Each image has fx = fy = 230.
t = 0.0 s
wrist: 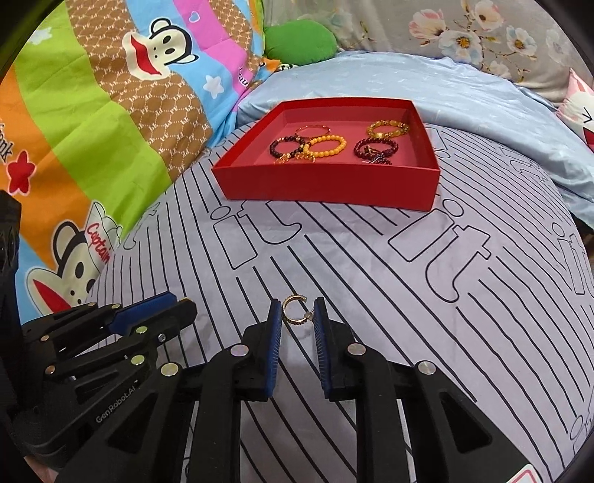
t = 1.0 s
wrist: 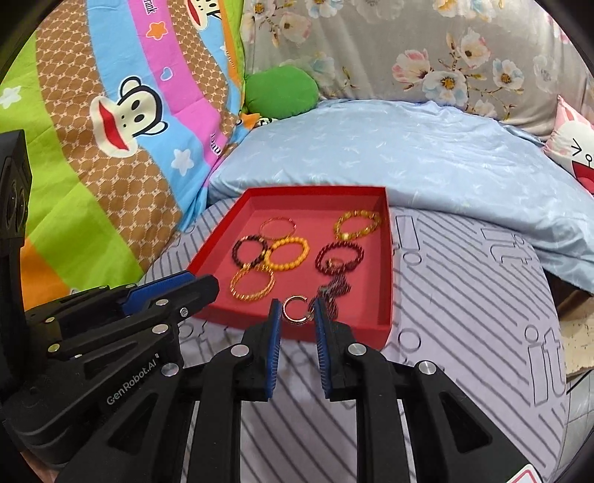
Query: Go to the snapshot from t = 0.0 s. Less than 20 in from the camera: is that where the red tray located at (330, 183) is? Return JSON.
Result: {"estimate": true}
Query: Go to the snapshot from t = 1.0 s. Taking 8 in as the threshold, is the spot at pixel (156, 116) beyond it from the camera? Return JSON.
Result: {"estimate": true}
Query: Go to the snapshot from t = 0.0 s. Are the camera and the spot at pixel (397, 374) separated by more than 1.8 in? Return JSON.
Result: {"estimate": true}
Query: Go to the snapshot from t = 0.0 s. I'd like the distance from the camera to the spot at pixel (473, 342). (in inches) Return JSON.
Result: {"estimate_in": 4.8}
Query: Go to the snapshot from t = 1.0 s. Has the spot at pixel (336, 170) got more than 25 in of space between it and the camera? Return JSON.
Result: {"estimate": false}
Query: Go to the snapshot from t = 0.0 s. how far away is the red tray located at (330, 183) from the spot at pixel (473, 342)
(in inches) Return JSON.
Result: {"estimate_in": 7.4}
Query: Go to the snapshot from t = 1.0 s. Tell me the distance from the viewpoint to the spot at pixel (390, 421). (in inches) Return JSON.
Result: {"estimate_in": 1.7}
